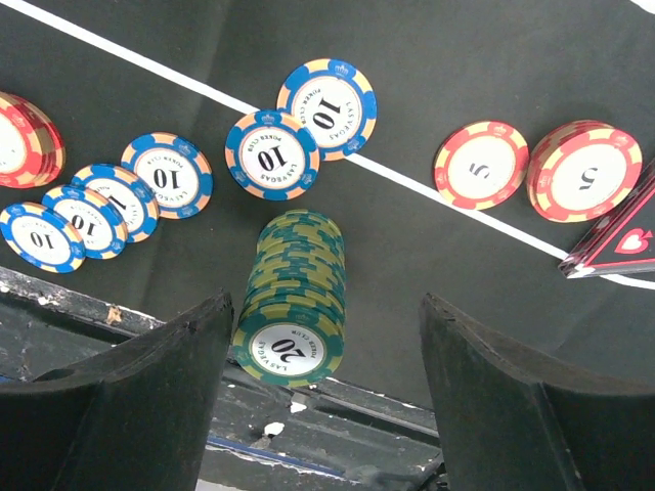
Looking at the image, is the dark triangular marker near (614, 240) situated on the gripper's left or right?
Right for the dark triangular marker near (614, 240).
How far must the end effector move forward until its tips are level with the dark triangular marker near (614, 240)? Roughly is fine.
That'd be 4 cm.
